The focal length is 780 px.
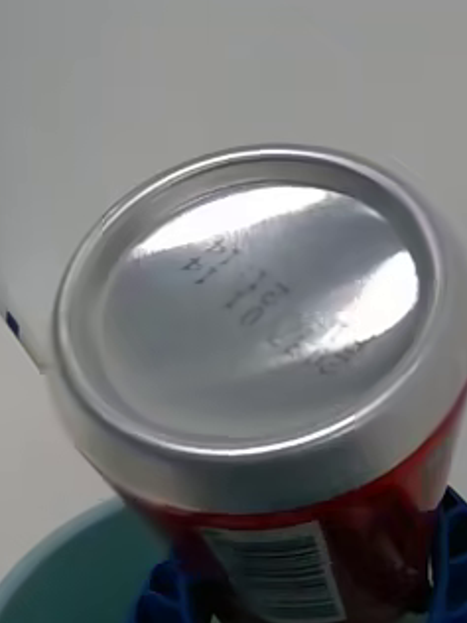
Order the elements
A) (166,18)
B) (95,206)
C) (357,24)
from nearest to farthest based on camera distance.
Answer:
1. (357,24)
2. (166,18)
3. (95,206)

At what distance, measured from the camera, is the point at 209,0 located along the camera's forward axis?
40.5 cm

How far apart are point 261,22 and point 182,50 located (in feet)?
0.233

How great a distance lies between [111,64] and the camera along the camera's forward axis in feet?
1.636

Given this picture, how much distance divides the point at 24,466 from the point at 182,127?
26.2 cm

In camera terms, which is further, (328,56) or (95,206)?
(95,206)

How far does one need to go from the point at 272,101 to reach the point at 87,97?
0.197 meters

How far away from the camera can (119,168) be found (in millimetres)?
510

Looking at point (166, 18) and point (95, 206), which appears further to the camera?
point (95, 206)

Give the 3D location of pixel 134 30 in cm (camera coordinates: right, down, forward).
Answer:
(-5.8, -16.7, 47.0)

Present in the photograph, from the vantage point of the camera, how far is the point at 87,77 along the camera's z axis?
0.526 meters

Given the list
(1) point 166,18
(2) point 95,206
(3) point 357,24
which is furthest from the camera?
(2) point 95,206

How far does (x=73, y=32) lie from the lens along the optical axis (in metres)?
0.534

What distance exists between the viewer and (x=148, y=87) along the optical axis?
1.535ft

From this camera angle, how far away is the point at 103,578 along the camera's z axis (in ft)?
0.770

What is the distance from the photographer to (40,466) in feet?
1.814

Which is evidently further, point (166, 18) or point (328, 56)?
point (166, 18)

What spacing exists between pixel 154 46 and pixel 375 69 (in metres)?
0.178

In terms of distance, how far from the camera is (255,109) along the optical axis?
15.26 inches

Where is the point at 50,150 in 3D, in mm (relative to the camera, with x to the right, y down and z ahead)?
(-135, -119, 592)

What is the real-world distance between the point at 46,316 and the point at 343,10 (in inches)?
15.44

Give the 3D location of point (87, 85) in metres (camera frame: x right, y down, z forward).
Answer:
(-0.096, -0.150, 0.528)

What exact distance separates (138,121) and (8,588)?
0.337 meters
